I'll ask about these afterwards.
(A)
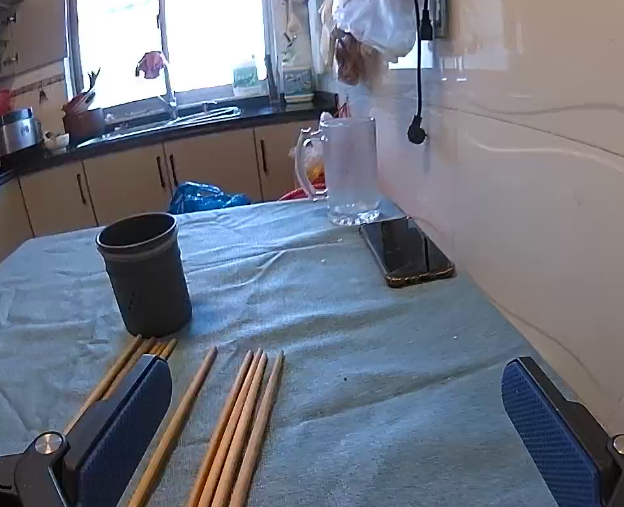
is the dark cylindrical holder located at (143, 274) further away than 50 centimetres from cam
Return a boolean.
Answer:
false
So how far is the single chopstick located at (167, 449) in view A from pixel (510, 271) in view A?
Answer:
approx. 50.7 centimetres
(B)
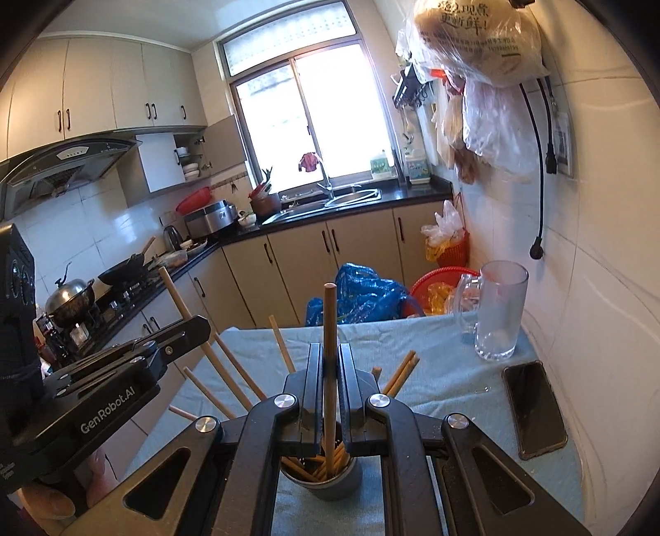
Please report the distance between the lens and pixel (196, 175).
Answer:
approx. 175.6 centimetres
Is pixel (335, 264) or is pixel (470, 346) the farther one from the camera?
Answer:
pixel (335, 264)
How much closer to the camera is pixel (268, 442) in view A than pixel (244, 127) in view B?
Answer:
146.7 centimetres
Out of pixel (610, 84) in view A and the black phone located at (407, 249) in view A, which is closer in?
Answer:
pixel (610, 84) in view A
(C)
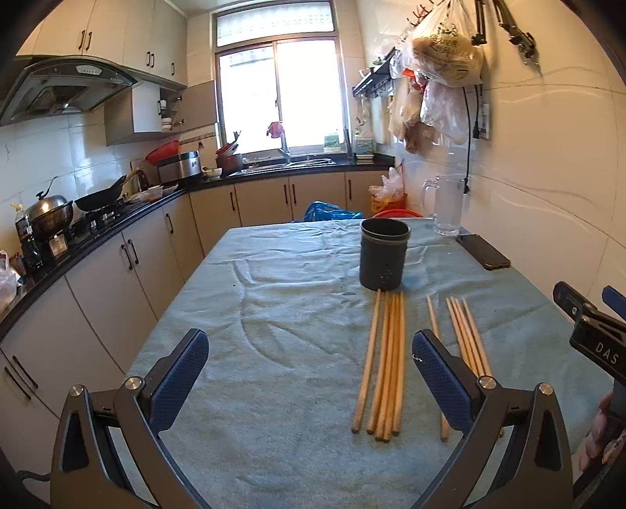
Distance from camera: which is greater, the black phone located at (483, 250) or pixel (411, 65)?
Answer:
pixel (411, 65)
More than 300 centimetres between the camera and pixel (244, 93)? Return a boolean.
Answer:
false
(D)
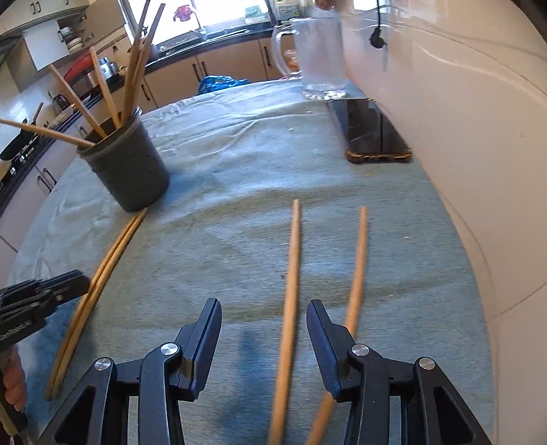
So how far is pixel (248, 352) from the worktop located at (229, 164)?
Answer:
approx. 20.0 centimetres
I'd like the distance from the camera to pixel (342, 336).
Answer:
approx. 8.2 centimetres
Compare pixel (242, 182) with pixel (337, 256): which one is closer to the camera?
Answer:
pixel (337, 256)
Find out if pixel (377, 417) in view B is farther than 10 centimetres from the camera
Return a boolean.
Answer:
false
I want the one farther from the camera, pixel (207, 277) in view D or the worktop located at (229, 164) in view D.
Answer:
the worktop located at (229, 164) in view D
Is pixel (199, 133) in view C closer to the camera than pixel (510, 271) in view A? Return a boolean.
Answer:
false
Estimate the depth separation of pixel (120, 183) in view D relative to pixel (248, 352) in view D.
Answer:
approx. 7.2 centimetres
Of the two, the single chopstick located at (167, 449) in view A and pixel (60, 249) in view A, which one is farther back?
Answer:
pixel (60, 249) in view A
